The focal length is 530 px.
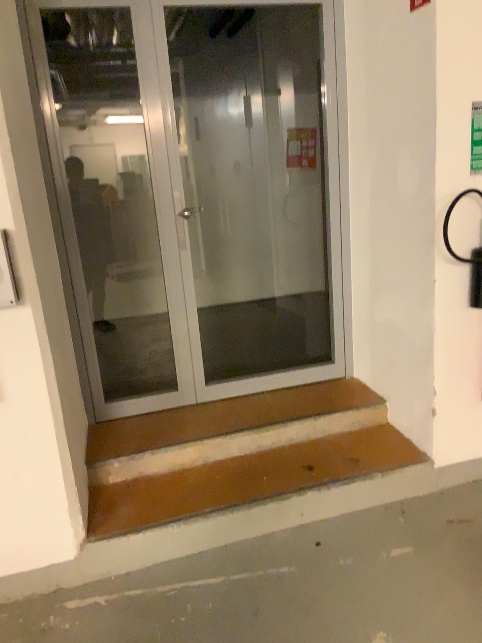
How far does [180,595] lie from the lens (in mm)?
1991

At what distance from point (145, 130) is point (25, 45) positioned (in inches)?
26.0

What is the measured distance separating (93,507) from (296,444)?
3.27 ft

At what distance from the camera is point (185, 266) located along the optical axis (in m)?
2.78

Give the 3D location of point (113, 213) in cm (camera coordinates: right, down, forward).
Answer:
(-112, -89, 473)

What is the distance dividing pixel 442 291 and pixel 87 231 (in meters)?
3.26

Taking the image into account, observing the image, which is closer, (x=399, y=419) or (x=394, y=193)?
(x=394, y=193)

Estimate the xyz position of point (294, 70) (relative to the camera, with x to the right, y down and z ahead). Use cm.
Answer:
(49, -221, 482)

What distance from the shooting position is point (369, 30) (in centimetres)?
244

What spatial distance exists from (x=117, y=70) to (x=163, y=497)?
358 cm

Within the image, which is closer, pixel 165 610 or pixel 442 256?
pixel 165 610

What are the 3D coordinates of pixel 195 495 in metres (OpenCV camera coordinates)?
(-0.19, 0.79, 2.35)

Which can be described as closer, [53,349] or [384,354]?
[53,349]

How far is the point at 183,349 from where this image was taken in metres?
2.87

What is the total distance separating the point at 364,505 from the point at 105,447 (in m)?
1.25

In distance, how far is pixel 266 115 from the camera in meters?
4.86

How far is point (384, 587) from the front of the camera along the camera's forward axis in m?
1.95

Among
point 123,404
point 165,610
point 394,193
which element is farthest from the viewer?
point 123,404

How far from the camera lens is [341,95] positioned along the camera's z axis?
270 cm

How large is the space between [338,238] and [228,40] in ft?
8.91

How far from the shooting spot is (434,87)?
2.10m

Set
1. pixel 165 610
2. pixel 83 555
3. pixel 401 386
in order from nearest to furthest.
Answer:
pixel 165 610
pixel 83 555
pixel 401 386

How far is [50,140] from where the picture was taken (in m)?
2.44
